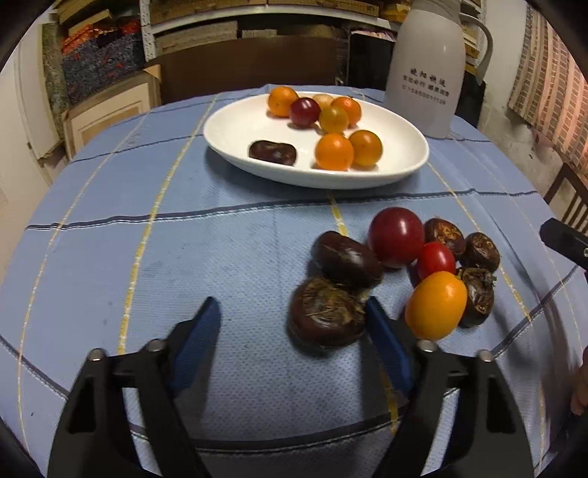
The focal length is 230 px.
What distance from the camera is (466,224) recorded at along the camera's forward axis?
17.8cm

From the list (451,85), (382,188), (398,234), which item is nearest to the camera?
(398,234)

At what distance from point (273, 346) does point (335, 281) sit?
4.9cm

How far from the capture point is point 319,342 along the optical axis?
0.319 ft

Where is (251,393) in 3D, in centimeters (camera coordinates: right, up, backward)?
(-2.0, -7.8, -9.6)

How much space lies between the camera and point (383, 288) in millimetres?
136

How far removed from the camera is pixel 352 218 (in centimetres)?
17.4

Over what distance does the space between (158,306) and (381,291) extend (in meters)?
0.144

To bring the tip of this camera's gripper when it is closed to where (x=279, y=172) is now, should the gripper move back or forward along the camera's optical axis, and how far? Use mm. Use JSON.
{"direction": "forward", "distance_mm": 26}

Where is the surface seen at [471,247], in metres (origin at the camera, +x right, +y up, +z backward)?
(0.144, -0.004, -0.138)

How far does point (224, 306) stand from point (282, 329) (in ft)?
0.121

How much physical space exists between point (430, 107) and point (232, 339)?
411mm

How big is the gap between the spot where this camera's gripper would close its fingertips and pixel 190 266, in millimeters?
72

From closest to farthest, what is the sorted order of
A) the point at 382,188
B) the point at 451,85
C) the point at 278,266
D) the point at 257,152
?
the point at 278,266, the point at 257,152, the point at 382,188, the point at 451,85

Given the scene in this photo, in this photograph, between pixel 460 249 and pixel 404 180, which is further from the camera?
pixel 404 180

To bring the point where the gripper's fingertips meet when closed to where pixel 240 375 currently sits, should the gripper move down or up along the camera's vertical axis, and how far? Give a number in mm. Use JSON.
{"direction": "down", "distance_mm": 35}

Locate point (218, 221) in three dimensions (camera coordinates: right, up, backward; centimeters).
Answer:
(-5.6, 1.6, -16.9)

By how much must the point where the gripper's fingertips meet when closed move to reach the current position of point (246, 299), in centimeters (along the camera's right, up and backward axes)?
(-2.6, 0.0, 0.0)

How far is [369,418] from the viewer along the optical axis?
86 millimetres

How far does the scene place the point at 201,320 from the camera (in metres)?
0.089

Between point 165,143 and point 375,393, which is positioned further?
point 165,143

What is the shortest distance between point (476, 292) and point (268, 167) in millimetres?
167

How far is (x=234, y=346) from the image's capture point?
11.3 cm

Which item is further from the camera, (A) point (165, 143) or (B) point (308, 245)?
(A) point (165, 143)

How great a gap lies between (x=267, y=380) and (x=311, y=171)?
0.132m

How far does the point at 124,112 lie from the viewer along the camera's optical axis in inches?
28.22

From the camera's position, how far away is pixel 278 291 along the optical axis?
134mm
